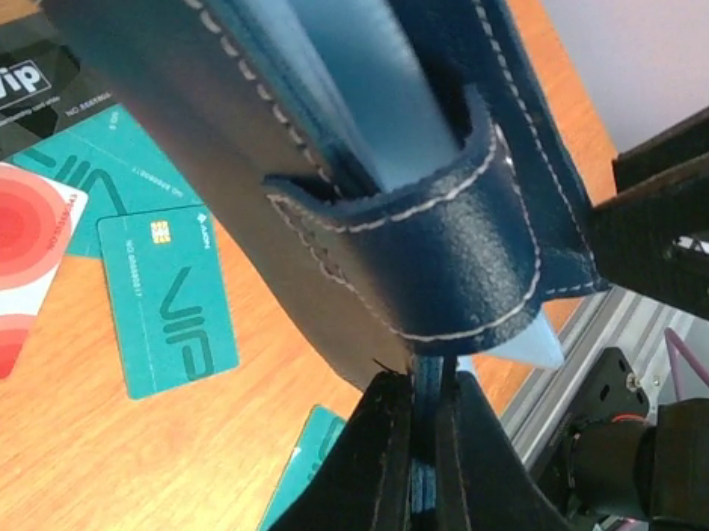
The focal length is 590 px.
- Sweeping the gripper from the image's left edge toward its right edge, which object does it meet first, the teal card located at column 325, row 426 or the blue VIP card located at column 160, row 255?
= the blue VIP card
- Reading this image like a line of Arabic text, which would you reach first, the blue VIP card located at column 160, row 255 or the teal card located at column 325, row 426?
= the teal card
